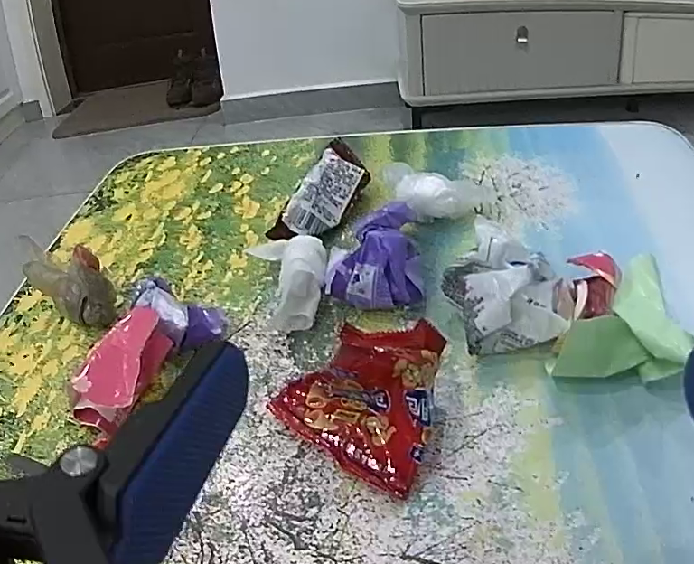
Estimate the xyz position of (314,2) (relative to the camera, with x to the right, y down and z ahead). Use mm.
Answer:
(-129, -850, 1567)

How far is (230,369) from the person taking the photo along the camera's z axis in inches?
4.40

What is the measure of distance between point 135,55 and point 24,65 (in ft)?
1.84

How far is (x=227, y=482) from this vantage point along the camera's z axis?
0.26 m

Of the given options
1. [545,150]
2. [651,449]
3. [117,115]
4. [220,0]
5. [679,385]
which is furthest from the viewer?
[117,115]

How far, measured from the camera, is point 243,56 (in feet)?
5.58

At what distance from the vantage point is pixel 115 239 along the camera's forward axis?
443 mm

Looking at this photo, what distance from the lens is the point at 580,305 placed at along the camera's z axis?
0.27 m

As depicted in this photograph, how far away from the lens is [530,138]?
0.49 m

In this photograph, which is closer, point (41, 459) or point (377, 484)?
point (377, 484)

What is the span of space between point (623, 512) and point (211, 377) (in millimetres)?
194

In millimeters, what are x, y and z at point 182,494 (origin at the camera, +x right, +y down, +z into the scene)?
(-30, 37, 90)

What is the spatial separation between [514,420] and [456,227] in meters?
0.17

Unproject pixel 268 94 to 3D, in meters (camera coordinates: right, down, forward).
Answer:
(-0.277, -0.610, 1.774)

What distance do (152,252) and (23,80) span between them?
2376 mm

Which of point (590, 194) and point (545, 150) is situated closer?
point (590, 194)

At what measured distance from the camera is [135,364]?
0.28 metres

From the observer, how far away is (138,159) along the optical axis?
55.9cm

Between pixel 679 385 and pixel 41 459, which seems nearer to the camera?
pixel 679 385

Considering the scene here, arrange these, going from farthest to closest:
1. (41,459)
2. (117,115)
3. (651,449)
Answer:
(117,115) → (41,459) → (651,449)

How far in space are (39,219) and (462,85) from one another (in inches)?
52.11

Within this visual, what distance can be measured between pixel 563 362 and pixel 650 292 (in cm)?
5.9

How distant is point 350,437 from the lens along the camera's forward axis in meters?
0.26
